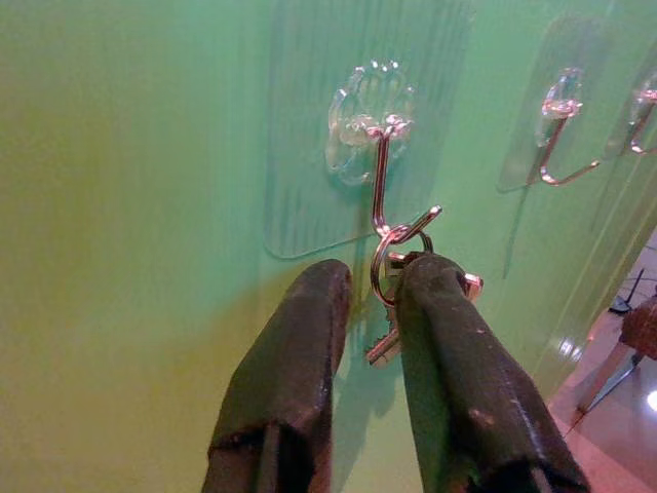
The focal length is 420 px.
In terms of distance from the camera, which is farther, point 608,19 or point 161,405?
point 608,19

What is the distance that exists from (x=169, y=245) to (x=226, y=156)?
0.066ft

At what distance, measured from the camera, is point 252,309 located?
10.2 centimetres

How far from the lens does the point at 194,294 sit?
0.09 m

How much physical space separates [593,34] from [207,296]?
6.26 inches

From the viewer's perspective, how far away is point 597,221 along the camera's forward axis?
0.27 metres

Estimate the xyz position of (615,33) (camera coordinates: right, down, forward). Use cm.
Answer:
(10.9, -8.1, 15.9)

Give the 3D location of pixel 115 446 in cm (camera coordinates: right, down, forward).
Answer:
(-4.9, 4.6, 9.5)

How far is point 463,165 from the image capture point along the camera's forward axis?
132 millimetres

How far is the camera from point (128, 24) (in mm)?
60

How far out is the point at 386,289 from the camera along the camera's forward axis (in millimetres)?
125

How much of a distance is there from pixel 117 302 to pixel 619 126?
24.5cm

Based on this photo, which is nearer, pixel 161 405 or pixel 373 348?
pixel 161 405

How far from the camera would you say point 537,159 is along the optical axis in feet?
0.54

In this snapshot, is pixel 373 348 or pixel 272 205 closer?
pixel 272 205

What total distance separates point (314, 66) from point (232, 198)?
3.0 cm

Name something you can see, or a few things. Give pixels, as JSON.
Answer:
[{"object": "keys", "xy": [395, 308]}]

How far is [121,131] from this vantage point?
0.07 m
